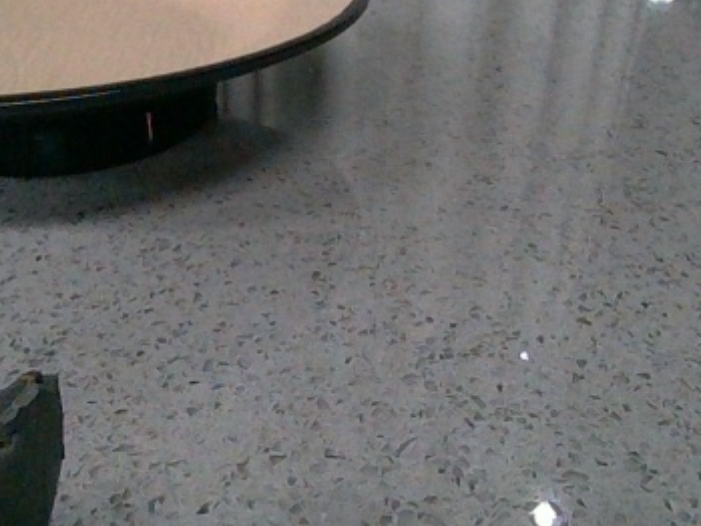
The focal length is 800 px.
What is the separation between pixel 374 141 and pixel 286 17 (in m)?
0.053

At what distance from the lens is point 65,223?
0.741ft

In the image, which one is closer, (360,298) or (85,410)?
(85,410)

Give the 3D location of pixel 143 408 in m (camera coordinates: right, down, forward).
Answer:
(-0.043, 0.030, 0.166)

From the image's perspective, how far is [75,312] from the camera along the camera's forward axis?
19.2 centimetres

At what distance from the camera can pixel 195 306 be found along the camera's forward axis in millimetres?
196

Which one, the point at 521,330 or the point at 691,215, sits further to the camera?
the point at 691,215

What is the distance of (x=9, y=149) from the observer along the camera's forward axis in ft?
0.798

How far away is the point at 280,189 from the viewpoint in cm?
24.9

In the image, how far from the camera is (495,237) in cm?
23.0

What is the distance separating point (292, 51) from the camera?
223 mm

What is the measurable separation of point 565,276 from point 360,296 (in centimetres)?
5.6

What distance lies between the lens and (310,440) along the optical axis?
0.161 m

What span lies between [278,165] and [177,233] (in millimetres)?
51

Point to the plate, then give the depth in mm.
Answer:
(21, 11), 321 mm

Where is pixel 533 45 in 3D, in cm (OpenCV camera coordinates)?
(8.7, -10.4, 38.1)

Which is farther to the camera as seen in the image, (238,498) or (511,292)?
(511,292)

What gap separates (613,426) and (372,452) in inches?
2.00
